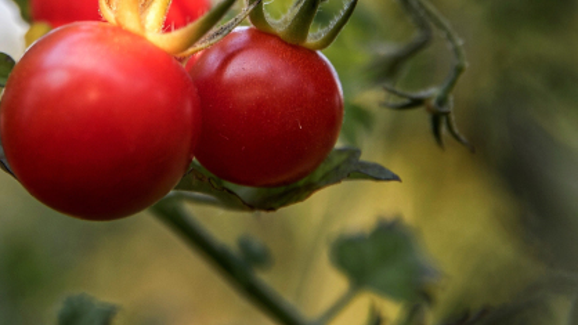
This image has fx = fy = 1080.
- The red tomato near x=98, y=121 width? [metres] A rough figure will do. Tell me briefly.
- Something like 0.03 m.
